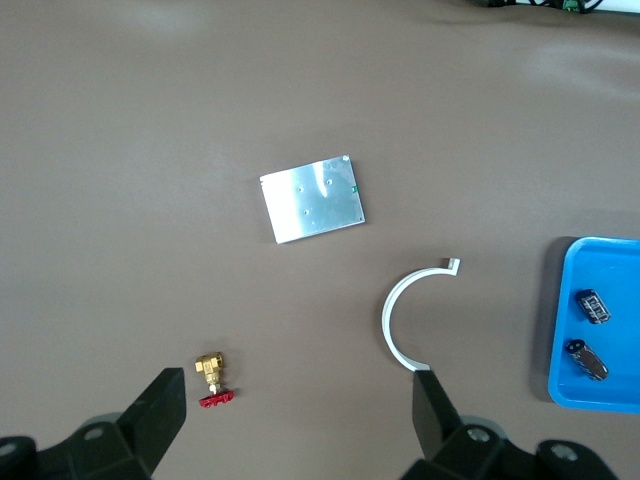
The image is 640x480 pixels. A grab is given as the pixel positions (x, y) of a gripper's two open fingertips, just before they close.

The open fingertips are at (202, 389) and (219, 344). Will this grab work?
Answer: No

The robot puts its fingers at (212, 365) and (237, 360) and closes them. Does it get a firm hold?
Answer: No

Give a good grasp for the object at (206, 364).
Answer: [[203, 379], [228, 374]]

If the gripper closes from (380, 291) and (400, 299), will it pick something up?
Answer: Yes

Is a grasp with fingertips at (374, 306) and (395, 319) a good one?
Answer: Yes

